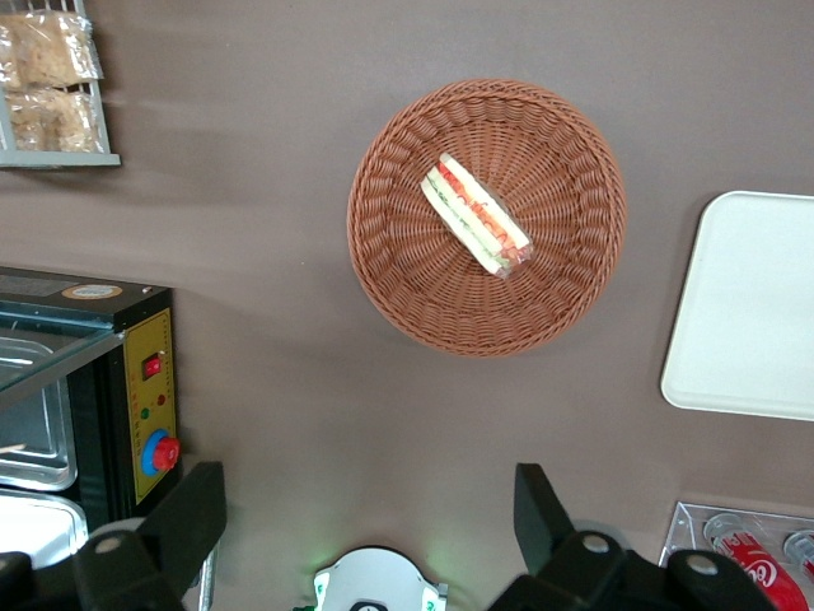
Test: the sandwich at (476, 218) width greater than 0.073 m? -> no
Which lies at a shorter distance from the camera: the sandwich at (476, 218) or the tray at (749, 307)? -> the sandwich
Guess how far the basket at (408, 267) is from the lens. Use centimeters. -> around 58.7 cm
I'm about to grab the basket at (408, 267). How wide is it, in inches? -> around 11.4 in
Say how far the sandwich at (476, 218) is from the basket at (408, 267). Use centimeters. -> around 13.2 cm
